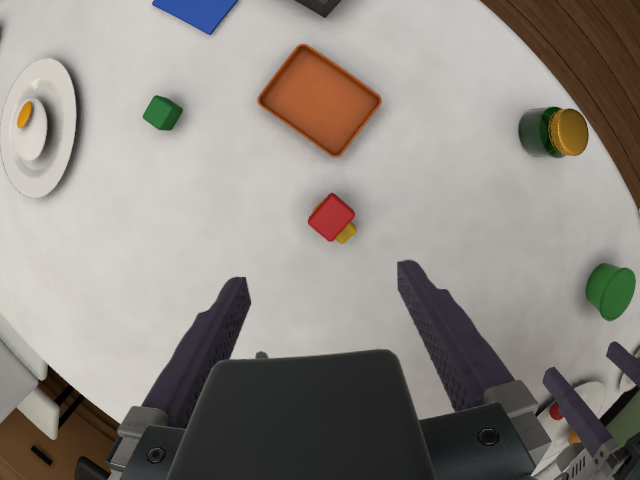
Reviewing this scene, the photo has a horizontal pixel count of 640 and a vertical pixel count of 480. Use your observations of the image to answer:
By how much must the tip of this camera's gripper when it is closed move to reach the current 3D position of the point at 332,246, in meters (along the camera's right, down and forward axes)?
(0.016, -0.014, 0.267)

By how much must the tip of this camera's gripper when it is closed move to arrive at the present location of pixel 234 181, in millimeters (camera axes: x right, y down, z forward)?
(-118, -103, 245)

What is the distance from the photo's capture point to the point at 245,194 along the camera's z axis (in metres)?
0.417

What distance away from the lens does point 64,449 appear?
1.197 m

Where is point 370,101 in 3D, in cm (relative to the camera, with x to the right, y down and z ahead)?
(6.5, -17.9, 37.6)

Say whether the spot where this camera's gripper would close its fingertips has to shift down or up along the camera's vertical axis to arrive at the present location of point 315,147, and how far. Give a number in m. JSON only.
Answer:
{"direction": "up", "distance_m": 0.144}

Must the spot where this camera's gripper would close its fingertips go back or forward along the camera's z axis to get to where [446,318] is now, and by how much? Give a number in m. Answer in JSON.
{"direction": "back", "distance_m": 0.063}

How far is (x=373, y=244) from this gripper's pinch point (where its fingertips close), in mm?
275

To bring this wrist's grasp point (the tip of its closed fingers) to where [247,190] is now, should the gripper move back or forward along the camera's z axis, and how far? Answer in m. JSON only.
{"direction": "forward", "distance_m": 0.248}

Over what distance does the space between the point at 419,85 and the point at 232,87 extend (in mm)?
250

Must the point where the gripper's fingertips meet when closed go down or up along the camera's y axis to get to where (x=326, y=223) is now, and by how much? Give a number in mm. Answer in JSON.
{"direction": "up", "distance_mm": 43}

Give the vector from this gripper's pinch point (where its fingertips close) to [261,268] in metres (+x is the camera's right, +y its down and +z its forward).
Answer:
(-0.086, 0.018, 0.279)

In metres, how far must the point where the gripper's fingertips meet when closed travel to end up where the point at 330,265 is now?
0.275

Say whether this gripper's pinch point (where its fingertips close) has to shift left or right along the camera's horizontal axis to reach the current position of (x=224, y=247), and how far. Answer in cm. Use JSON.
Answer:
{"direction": "left", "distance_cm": 13.9}

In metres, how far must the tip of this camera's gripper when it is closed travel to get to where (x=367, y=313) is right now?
0.315

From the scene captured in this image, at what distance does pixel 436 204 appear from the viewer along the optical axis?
1.355 feet

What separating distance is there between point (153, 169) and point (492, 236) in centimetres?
51.3

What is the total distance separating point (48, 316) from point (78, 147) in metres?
0.392

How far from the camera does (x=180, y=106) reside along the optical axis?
0.384 metres

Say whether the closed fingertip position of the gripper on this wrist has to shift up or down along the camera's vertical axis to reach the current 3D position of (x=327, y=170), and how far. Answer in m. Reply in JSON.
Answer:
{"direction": "up", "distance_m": 0.115}
